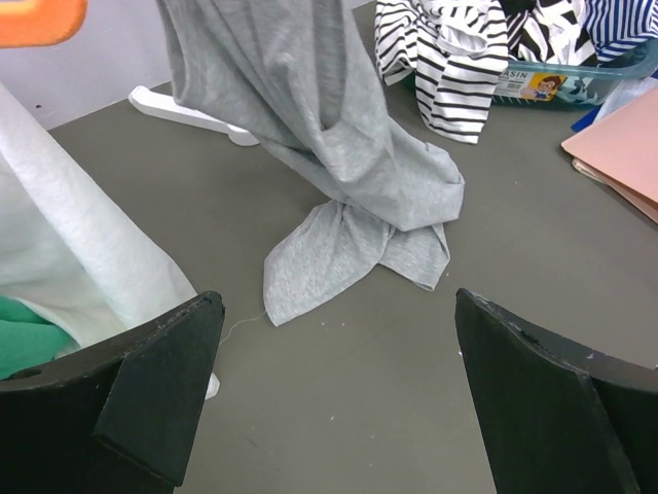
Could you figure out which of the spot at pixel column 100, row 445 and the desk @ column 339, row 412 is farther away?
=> It would be the desk @ column 339, row 412.
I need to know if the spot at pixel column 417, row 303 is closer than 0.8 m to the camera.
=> yes
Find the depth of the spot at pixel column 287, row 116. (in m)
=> The depth is 0.326 m.
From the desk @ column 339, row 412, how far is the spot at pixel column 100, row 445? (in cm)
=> About 32.5 cm, straight-line.
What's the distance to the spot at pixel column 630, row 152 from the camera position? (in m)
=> I'd estimate 0.512 m.
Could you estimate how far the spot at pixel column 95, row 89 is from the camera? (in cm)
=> The camera is 58.1 cm from the spot at pixel column 95, row 89.
